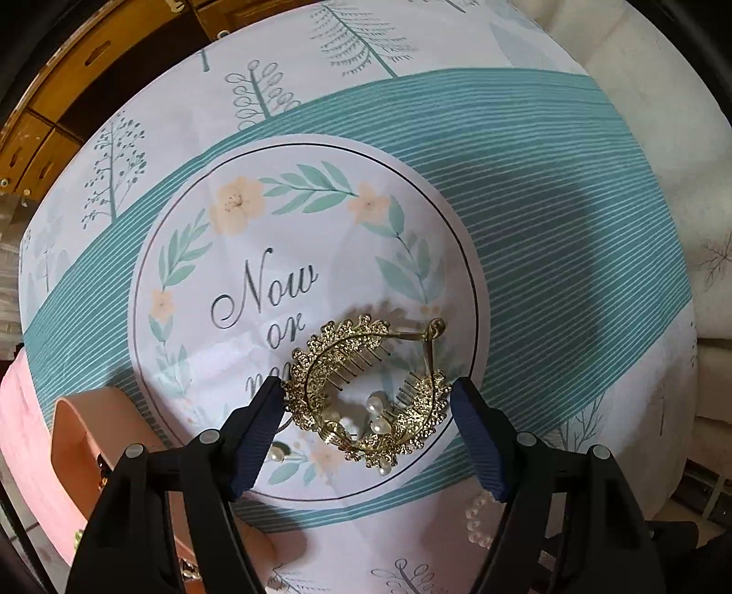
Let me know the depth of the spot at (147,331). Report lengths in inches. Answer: 5.1 inches.
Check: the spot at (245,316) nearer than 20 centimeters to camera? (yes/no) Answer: Yes.
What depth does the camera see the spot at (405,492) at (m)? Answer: 0.127 meters.
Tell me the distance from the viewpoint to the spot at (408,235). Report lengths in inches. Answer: 5.0 inches.
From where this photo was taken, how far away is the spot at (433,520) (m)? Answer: 0.127 meters.
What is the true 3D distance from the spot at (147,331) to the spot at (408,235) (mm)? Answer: 155 millimeters.
